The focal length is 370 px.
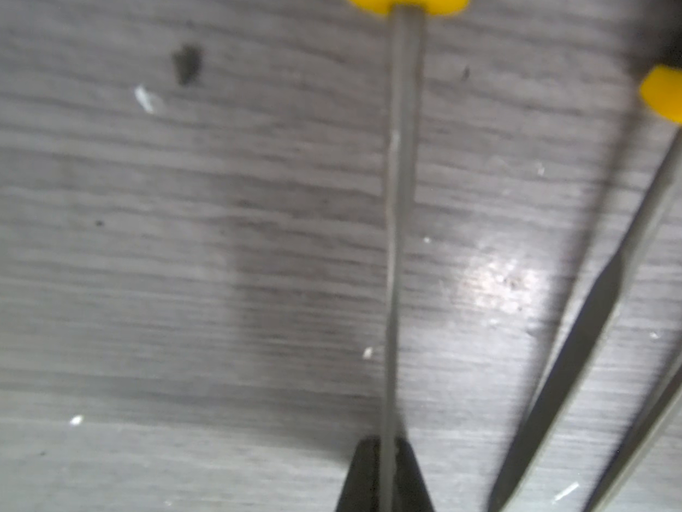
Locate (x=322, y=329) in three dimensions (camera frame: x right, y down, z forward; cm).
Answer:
(-0.3, 1.4, 7.4)

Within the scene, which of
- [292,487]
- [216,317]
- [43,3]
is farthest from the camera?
[292,487]

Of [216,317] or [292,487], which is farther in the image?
[292,487]

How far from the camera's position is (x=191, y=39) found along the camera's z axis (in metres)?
0.051

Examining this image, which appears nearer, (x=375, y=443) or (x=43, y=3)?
(x=43, y=3)

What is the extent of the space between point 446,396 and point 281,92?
2.70 inches

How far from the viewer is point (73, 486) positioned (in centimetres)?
9.9

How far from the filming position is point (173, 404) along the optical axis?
0.085 m

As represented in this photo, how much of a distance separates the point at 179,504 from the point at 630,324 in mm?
119

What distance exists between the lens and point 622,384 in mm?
80

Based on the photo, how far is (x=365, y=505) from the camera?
7.1 centimetres

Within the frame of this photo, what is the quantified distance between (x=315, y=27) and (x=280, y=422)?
0.249 feet

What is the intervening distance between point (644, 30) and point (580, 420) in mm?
81

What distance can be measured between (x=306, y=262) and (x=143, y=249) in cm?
2.8

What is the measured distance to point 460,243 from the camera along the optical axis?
0.064m

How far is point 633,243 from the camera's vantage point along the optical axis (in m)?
0.062

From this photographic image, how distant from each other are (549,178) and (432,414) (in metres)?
0.056

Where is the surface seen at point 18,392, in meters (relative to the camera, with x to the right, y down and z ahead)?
(-0.066, 0.027, 0.083)

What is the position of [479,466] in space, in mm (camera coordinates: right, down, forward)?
(38, 53, 95)

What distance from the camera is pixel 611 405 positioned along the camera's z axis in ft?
0.274

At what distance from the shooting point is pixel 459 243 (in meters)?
0.064

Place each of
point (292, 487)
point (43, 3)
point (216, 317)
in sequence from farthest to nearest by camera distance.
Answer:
1. point (292, 487)
2. point (216, 317)
3. point (43, 3)

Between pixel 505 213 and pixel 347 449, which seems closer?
pixel 505 213
